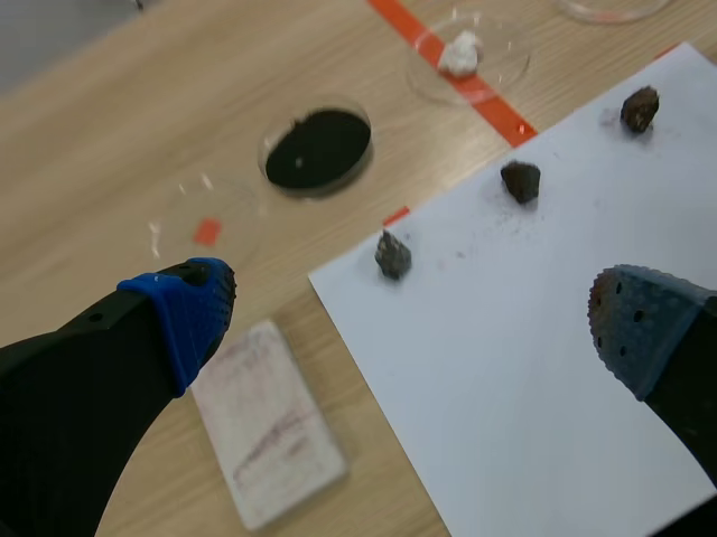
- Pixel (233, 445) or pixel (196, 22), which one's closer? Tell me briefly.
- Pixel (196, 22) and pixel (233, 445) differ in depth, and the closer of them is pixel (233, 445).
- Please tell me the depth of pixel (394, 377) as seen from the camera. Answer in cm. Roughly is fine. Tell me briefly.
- In camera coordinates, pixel (394, 377) has a depth of 25 cm.
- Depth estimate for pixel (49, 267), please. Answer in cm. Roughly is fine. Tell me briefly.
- Pixel (49, 267) has a depth from the camera of 34 cm.
